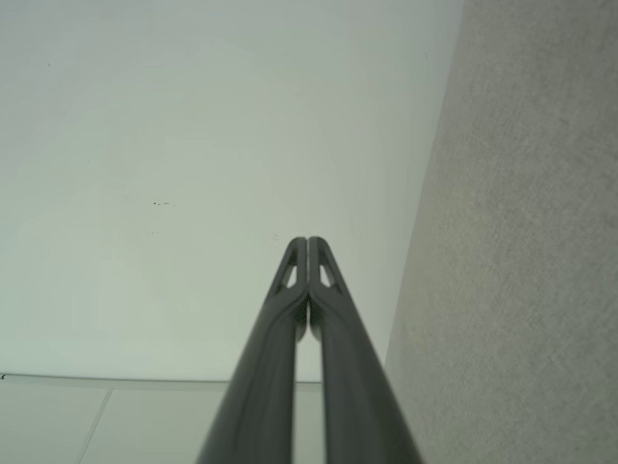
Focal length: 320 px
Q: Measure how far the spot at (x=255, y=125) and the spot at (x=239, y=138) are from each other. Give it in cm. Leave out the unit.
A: 3.4
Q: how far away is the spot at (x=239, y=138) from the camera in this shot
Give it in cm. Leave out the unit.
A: 49.3
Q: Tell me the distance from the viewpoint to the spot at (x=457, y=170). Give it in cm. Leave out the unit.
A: 26.1
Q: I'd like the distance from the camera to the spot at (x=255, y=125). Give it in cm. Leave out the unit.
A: 48.4
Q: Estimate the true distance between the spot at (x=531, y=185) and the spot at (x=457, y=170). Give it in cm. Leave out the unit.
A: 8.5
